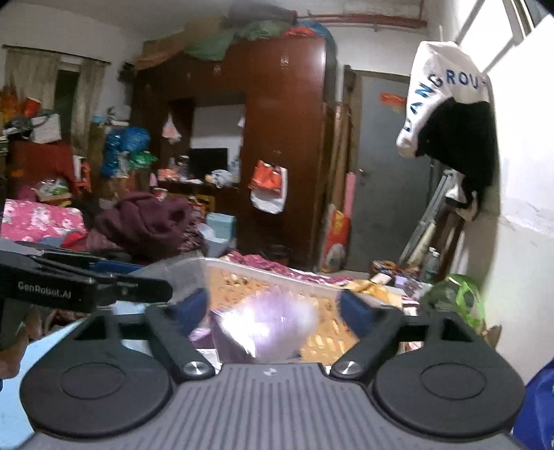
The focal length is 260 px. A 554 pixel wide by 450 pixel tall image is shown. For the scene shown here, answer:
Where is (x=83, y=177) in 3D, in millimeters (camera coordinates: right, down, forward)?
(-2604, -745, 2741)

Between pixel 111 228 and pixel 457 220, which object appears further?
pixel 457 220

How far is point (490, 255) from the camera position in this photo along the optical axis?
0.800 metres

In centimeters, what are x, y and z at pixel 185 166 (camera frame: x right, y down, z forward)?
(-113.4, -83.1, 306.7)

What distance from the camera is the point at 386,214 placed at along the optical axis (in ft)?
7.862

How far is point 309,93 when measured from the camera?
2.107m

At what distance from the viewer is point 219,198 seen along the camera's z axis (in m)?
2.698

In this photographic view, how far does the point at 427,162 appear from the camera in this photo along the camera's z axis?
2155mm

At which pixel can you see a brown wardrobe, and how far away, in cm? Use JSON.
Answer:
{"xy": [284, 138], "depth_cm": 229.0}

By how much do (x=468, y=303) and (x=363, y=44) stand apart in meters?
2.917

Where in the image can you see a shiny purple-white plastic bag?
[267, 322]

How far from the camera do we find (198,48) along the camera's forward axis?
238.2cm

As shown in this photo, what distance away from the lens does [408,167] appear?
7.316 feet

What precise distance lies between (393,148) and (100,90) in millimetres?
3947

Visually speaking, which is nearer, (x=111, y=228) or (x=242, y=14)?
(x=111, y=228)

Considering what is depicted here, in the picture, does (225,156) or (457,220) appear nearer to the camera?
(457,220)

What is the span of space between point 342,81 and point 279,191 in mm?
1465

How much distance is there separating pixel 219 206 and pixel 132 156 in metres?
1.305

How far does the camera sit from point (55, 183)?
2.110 meters
